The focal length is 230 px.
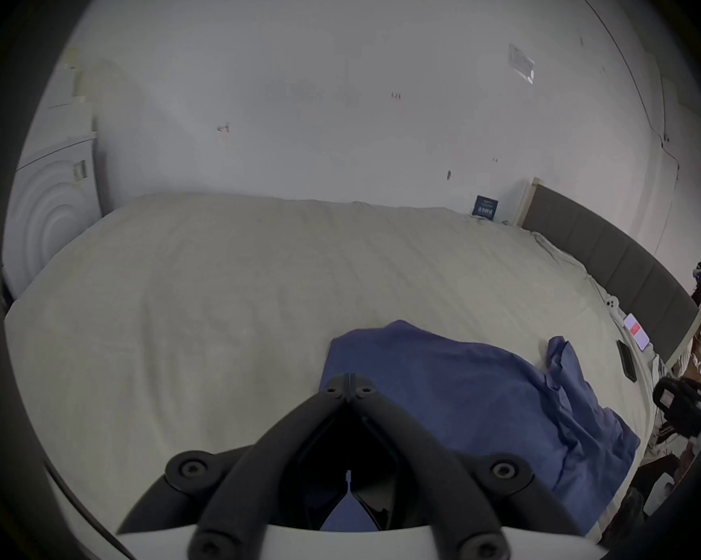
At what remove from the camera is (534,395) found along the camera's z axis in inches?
8.55

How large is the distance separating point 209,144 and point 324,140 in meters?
0.446

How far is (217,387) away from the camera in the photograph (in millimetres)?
200

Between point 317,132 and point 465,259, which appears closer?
point 465,259

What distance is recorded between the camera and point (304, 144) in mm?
740

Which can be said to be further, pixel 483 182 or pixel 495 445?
pixel 483 182

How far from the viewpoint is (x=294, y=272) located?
1.287 feet

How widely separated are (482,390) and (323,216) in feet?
1.929

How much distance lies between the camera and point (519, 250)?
720mm

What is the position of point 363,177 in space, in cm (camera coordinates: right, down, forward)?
(5.3, -41.5, 86.2)

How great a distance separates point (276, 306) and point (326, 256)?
0.174m

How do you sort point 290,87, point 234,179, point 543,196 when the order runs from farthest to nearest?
1. point 543,196
2. point 234,179
3. point 290,87

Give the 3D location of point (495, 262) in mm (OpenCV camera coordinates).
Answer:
(425, -49, 583)

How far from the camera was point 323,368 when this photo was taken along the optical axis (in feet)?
0.818

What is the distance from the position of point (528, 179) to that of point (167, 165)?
1.838 m

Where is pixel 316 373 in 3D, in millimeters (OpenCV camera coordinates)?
(-39, 106, 242)

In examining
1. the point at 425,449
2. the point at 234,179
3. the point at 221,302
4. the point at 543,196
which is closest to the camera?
the point at 425,449

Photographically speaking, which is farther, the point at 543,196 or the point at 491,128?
the point at 543,196

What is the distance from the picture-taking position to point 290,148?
2.424 ft

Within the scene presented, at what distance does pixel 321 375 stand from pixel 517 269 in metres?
0.651

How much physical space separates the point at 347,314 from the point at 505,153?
1214 millimetres

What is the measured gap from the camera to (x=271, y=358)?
0.809 feet

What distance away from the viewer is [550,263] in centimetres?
67.3
